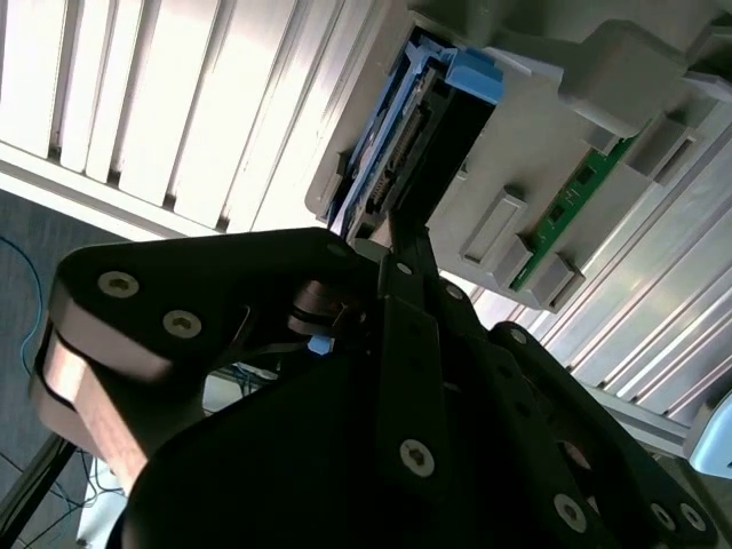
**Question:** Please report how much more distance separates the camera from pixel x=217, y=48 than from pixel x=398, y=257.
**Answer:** around 14.1 cm

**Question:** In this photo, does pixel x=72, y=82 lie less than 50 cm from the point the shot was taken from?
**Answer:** yes

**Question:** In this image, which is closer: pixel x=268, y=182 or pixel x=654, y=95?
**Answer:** pixel x=654, y=95

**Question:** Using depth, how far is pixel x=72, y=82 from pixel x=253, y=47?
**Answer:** around 11.9 cm

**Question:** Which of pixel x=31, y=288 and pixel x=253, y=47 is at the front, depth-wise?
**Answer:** pixel x=253, y=47

